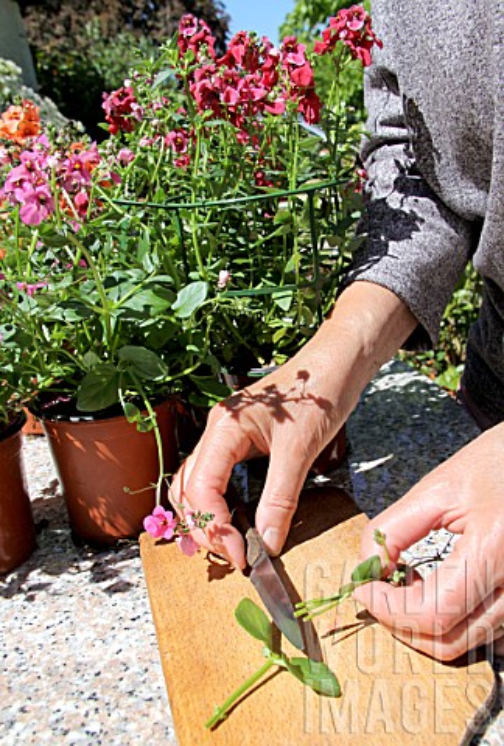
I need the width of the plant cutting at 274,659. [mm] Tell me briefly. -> For the plant cutting at 274,659, the width is 69 mm.
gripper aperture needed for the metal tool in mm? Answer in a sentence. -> A gripper closing on the metal tool needs an opening of about 18 mm.
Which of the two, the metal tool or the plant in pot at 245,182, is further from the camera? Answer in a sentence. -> Of the metal tool and the plant in pot at 245,182, the one with the larger depth is the plant in pot.
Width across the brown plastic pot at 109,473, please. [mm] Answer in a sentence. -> For the brown plastic pot at 109,473, the width is 112 mm.
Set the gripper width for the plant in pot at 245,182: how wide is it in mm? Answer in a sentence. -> The breadth of the plant in pot at 245,182 is about 242 mm.
